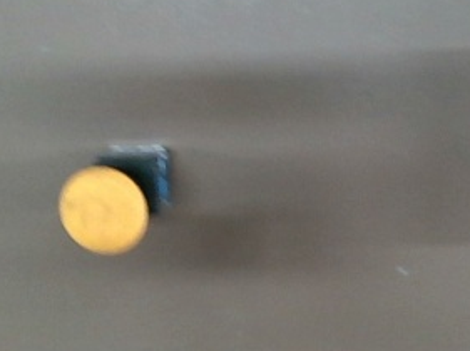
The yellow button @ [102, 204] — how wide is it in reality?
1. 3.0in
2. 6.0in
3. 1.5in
3.
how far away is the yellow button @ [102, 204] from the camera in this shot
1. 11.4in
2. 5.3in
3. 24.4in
1.
